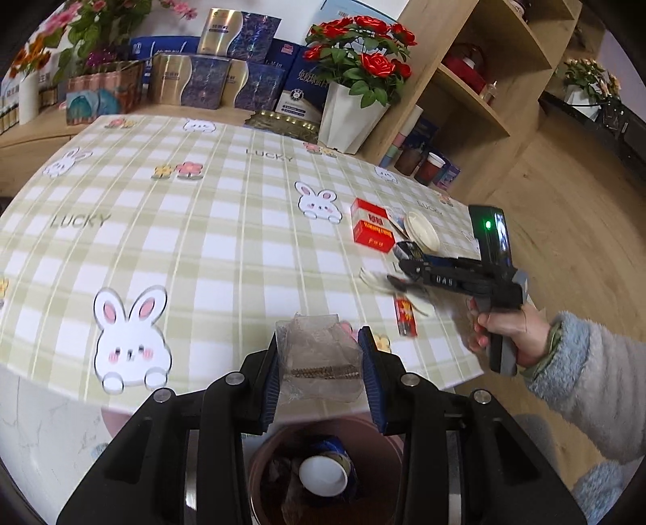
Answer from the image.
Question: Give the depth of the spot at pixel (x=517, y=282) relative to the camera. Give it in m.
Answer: 0.210m

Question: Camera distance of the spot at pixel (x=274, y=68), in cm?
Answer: 55.8cm

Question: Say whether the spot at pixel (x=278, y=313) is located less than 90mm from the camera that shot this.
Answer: no

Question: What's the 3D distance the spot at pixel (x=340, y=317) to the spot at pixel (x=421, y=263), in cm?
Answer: 13.0cm

